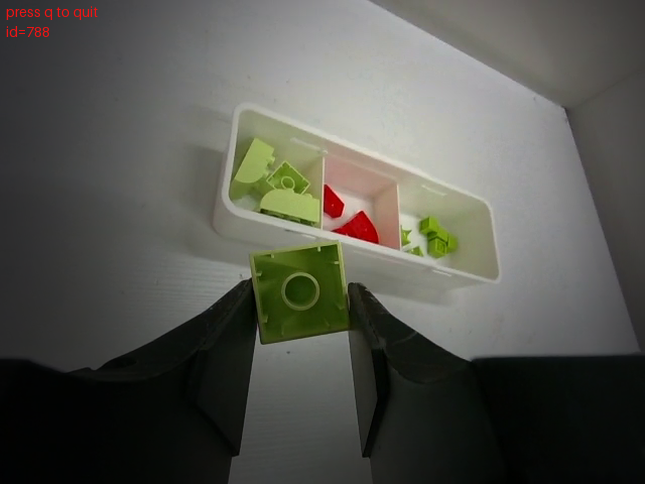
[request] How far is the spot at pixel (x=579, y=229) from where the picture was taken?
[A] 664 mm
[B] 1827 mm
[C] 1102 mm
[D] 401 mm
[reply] [A] 664 mm
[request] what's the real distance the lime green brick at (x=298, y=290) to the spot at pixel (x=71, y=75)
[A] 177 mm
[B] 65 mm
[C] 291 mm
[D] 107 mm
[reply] [C] 291 mm
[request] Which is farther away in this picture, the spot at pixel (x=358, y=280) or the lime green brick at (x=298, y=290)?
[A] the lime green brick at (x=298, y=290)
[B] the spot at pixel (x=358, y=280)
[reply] [B] the spot at pixel (x=358, y=280)
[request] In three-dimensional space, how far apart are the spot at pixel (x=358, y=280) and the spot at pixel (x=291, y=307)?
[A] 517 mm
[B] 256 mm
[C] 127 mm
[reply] [B] 256 mm
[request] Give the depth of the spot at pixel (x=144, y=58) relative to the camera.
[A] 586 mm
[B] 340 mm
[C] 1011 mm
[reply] [B] 340 mm
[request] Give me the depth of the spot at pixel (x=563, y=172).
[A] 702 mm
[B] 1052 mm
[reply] [A] 702 mm
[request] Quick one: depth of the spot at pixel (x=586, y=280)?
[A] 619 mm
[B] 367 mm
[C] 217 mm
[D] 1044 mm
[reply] [A] 619 mm
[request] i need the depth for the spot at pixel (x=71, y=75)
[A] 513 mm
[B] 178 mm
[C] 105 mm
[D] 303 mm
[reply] [D] 303 mm
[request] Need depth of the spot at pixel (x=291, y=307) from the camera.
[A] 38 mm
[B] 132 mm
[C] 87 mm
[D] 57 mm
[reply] [B] 132 mm
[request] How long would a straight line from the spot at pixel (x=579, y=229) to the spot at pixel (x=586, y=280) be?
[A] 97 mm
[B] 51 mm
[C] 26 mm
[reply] [A] 97 mm
